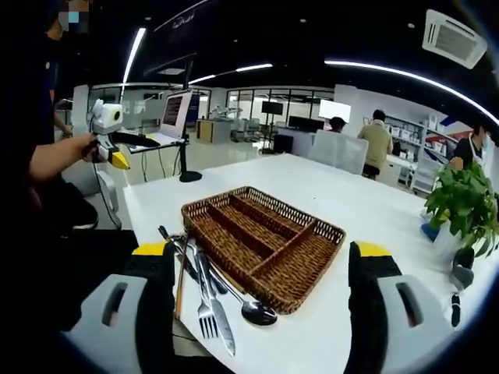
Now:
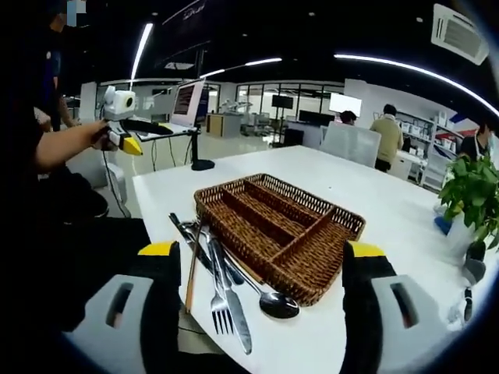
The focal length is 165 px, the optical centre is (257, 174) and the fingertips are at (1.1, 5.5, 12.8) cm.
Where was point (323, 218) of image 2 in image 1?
[304, 231]
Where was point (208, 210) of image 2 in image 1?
[194, 224]
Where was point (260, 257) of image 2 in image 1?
[240, 270]
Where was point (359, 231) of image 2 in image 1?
[340, 243]
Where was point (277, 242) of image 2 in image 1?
[259, 255]
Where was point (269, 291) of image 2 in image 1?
[250, 300]
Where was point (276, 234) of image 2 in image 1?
[257, 248]
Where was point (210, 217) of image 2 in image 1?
[196, 231]
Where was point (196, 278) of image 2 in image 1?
[184, 287]
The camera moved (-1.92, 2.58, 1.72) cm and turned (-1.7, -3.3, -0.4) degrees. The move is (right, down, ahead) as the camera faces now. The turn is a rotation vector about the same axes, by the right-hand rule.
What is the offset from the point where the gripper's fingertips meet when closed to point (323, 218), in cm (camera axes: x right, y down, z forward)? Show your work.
Match in image 1: (304, 231)
Lens distortion: small
With the camera's turn undone = (304, 231) rotated by (1.7, 3.3, 0.4) degrees = (314, 227)
Shift in x = 314 - 323 = -9 px, too small to triangulate
Estimated depth ≈ 34.1 cm
Right of the camera ≈ 14.9 cm
Down from the camera ≈ 10.0 cm
Offset = (right, down, depth) - fingertips = (14.9, 10.0, 34.1) - (1.1, 5.5, 12.8) = (13.8, 4.5, 21.3) cm
Is that point where the fingertips would close? no
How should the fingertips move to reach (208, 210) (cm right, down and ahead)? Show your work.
Match in image 1: (194, 224)
Lens distortion: small
With the camera's turn undone = (194, 224) rotated by (1.7, 3.3, 0.4) degrees = (205, 217)
Shift in y = 217 - 210 = 7 px, too small to triangulate
Estimated depth ≈ 33.1 cm
Right of the camera ≈ -10.3 cm
Down from the camera ≈ 7.7 cm
Offset = (right, down, depth) - fingertips = (-10.3, 7.7, 33.1) - (1.1, 5.5, 12.8) = (-11.4, 2.2, 20.3) cm
Is that point where the fingertips would close? no
